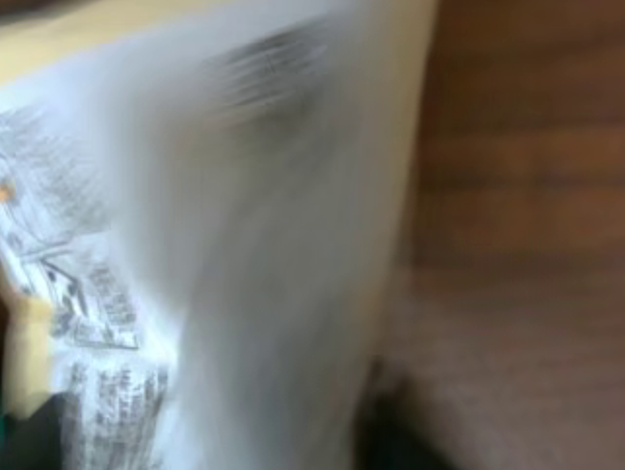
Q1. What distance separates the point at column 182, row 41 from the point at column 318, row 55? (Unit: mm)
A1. ~30 mm

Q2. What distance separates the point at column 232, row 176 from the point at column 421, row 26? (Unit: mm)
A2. ~65 mm

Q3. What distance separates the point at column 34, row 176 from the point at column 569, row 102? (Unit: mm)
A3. ~131 mm

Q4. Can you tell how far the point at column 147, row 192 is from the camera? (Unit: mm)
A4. Looks like 132 mm.

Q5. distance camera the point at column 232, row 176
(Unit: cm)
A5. The depth is 13.7 cm.

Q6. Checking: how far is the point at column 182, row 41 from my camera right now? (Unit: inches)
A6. Approximately 5.1 in.

